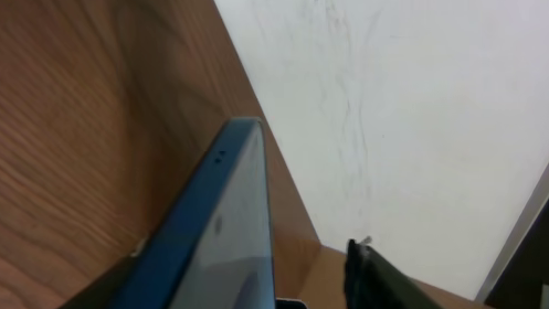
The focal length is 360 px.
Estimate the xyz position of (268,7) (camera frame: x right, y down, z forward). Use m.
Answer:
(-0.006, -0.157, 0.374)

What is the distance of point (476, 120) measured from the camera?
0.373m

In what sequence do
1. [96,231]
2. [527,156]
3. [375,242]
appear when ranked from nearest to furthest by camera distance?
[96,231] < [527,156] < [375,242]

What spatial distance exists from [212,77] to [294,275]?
57.0 cm

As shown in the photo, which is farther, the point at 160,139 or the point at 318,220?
the point at 318,220

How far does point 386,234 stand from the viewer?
717mm

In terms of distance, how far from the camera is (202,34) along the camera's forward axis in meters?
0.397

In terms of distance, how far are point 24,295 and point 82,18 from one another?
23.5cm

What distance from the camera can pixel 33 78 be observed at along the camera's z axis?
0.257 m

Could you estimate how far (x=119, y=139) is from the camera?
1.110 feet

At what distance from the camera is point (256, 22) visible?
0.401 metres

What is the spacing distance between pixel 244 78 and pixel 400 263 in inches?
22.27

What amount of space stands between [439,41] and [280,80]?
0.676ft

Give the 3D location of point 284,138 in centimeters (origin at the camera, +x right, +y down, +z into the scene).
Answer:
(1.6, -2.7, 59.6)

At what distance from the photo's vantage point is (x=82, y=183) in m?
0.315

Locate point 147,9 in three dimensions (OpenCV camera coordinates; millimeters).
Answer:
(-120, -137, 326)

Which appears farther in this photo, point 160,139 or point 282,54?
point 282,54

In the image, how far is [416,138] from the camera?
1.444 ft

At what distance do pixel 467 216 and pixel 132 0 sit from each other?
1.680ft

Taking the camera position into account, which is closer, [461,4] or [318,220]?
[461,4]

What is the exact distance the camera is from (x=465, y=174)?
1.482 ft

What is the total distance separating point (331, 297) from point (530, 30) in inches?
29.47

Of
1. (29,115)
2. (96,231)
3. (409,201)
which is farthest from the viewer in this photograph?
(409,201)
